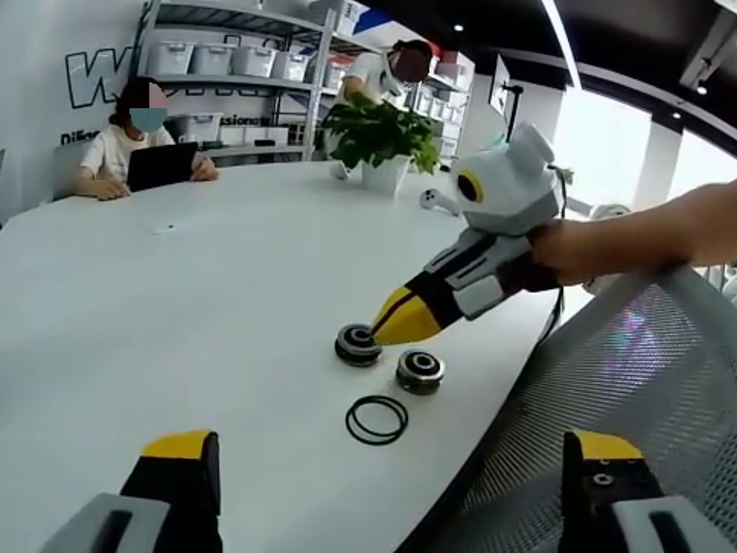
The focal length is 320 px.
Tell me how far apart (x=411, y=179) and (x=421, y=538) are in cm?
132.3

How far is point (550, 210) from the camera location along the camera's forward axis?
20.7cm

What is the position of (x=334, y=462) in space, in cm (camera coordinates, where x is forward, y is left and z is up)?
(19.0, 2.6, -12.4)

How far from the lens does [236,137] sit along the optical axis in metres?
2.305

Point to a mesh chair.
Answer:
(654, 378)

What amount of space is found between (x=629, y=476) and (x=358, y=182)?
3.600ft

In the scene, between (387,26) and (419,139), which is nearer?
(419,139)

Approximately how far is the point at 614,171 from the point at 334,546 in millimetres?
5888

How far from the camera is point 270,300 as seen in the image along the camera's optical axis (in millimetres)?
358

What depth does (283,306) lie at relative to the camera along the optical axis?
351 mm

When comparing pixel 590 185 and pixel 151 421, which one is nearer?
pixel 151 421

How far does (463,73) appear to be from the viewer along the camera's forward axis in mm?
3983

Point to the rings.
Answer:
[376, 419]

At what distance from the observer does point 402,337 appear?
226 mm

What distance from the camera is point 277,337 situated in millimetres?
302

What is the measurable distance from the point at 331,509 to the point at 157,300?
0.981 feet

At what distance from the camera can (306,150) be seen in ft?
8.481

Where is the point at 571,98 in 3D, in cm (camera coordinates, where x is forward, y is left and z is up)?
(409.2, -337.5, 315.5)

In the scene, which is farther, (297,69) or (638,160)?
(638,160)
